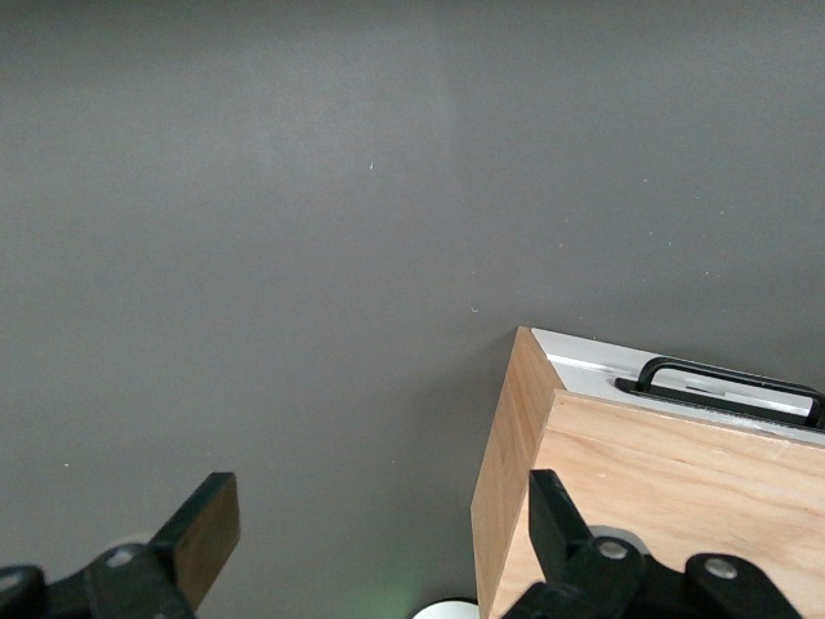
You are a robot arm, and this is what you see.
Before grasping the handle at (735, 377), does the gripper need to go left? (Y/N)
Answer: N
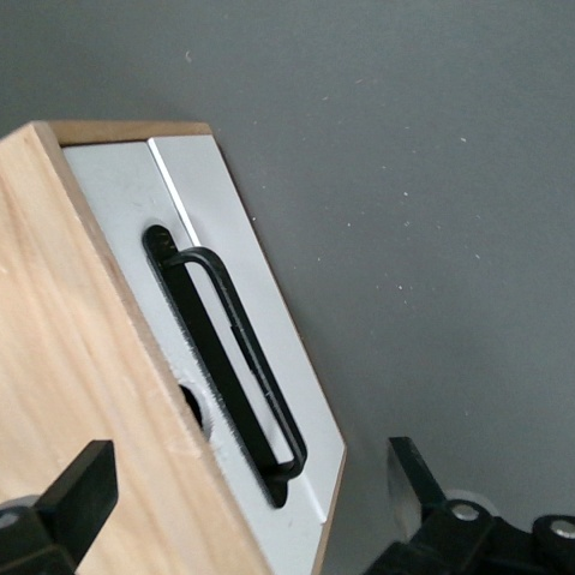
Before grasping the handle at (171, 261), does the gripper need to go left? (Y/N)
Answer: Y
